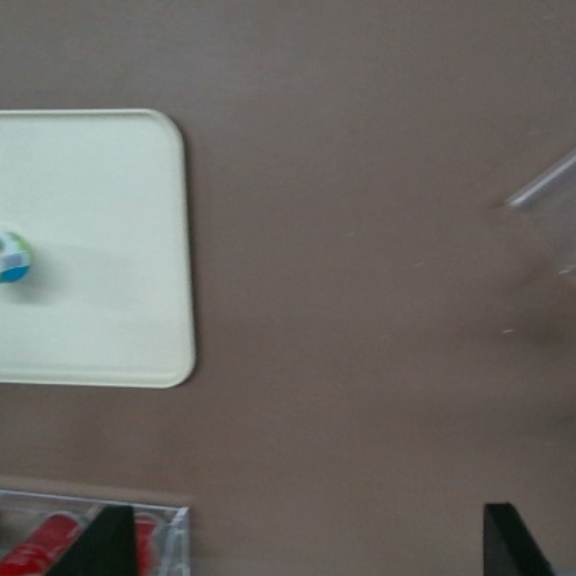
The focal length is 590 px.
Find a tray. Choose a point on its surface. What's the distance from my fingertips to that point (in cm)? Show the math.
Where the fingertips would meet: pixel (312, 508), depth ≈ 15.5 cm
Tray: pixel (128, 212), depth ≈ 56.2 cm
Forward = object depth − fingertip depth = 56.2 − 15.5 = 40.7 cm
Right of the fingertips ≈ -20.1 cm
Down from the fingertips ≈ -14.1 cm
Straight-line distance = √(forward² + right² + down²) = √(40.7² + (-20.1)² + (-14.1)²) = 47.5 cm
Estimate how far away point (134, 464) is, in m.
0.623
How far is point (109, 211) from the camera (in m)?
0.564
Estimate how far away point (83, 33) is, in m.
0.531
